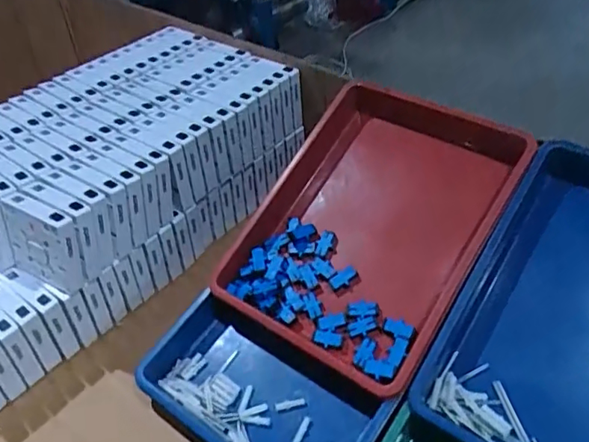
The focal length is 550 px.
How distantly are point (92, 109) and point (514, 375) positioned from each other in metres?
0.57

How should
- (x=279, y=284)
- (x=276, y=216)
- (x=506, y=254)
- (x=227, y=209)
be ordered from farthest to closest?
(x=227, y=209), (x=276, y=216), (x=279, y=284), (x=506, y=254)

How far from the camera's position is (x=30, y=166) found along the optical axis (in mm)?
607

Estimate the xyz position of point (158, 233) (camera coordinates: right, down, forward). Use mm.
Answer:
(-162, 15, 652)

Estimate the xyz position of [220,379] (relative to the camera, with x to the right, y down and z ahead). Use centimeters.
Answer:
(-7.8, 16.7, 57.6)

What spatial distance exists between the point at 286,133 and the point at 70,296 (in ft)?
1.19

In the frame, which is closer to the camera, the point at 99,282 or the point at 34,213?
the point at 34,213

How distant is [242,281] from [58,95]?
0.36 m

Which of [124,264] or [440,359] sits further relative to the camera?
[124,264]

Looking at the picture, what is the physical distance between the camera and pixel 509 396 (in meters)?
0.50

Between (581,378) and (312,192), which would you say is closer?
(581,378)

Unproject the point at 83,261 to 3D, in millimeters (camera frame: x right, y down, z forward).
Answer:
(-223, 43, 579)

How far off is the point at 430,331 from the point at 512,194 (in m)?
0.16

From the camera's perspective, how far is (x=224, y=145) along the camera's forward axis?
687 mm

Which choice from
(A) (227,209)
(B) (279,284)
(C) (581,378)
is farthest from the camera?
(A) (227,209)

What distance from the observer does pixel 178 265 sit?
707 millimetres

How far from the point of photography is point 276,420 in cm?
54.4

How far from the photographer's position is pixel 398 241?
0.61 m

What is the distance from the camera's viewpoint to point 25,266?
599 millimetres

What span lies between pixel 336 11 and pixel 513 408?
247.0cm

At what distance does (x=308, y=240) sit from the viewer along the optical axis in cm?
63.6

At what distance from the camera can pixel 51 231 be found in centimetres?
54.8

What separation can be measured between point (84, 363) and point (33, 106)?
0.34 meters
